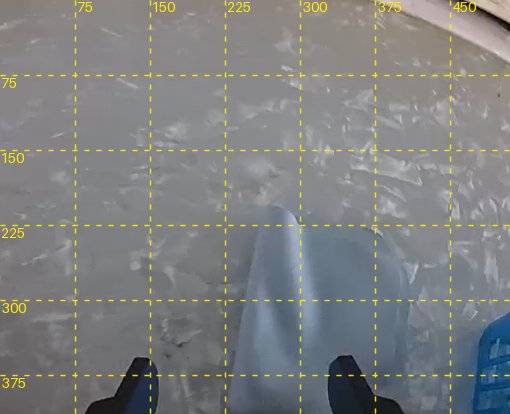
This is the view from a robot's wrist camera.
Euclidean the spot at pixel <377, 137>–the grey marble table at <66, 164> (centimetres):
16
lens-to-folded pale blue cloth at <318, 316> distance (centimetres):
14
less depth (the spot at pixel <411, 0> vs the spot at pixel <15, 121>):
spot at pixel <15, 121>
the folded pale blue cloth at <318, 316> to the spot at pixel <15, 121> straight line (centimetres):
18
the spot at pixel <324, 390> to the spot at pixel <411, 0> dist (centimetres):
140
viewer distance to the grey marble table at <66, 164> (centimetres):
17
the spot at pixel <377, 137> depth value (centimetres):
20
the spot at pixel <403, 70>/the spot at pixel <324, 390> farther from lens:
spot at pixel <403, 70>
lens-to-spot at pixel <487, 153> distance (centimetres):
21
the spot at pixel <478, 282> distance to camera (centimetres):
16
